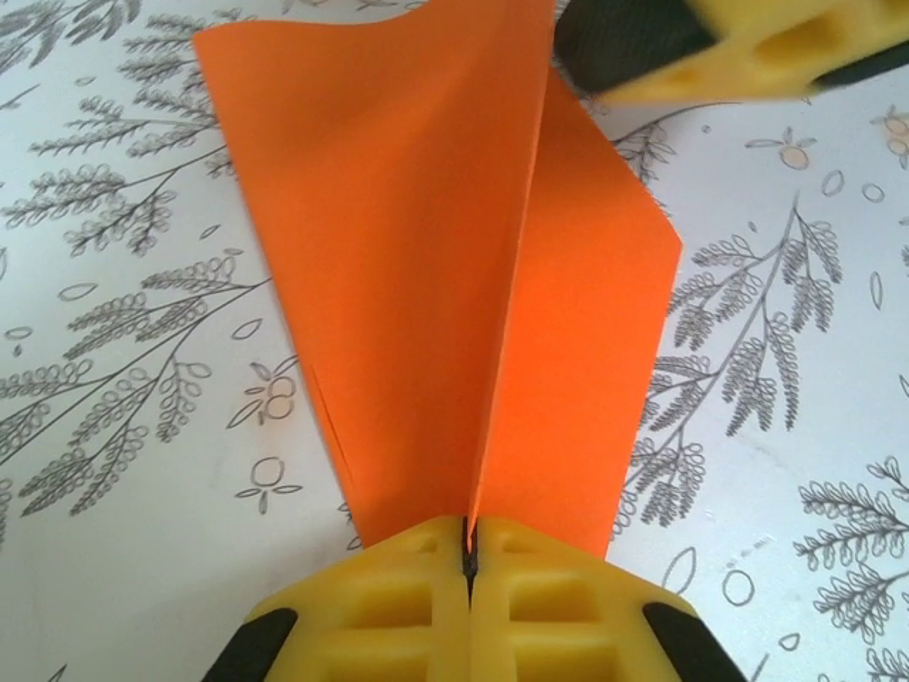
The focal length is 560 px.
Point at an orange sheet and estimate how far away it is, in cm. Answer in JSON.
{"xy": [472, 280], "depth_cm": 12.2}
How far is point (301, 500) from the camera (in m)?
0.10
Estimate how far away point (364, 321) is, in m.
0.12
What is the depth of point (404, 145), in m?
0.14
